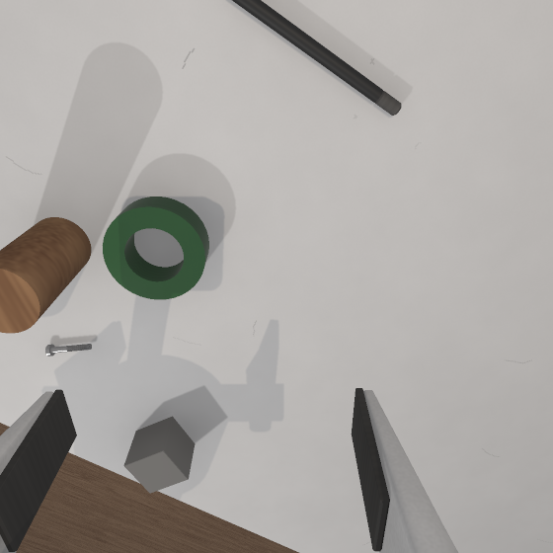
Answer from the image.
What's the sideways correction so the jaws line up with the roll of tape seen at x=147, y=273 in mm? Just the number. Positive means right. -57
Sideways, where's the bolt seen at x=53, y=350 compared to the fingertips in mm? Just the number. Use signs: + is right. -127
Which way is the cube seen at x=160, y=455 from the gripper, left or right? left
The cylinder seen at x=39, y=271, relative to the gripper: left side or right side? left
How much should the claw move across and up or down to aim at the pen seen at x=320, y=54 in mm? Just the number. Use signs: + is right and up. +38, +86
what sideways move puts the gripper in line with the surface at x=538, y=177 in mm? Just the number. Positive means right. +163
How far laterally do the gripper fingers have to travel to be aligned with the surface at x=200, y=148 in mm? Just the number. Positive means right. -23
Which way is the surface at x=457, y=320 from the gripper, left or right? right
